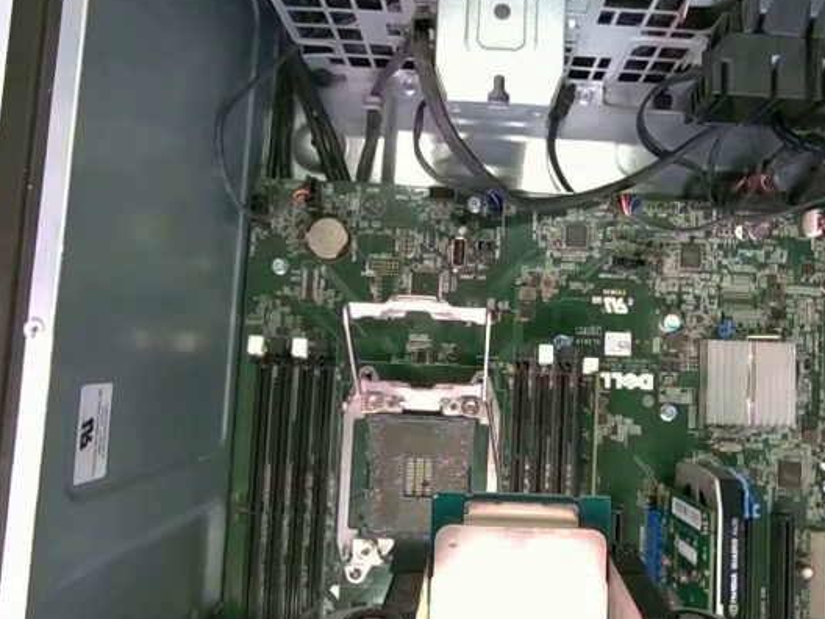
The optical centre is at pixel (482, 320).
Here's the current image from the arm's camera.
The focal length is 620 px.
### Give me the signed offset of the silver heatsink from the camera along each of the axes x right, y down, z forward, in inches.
(5.0, 1.1, 11.7)

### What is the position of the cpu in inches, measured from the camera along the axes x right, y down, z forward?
(0.3, 2.6, 5.8)

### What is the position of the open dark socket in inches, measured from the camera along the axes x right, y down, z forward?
(-1.3, 2.8, 11.7)

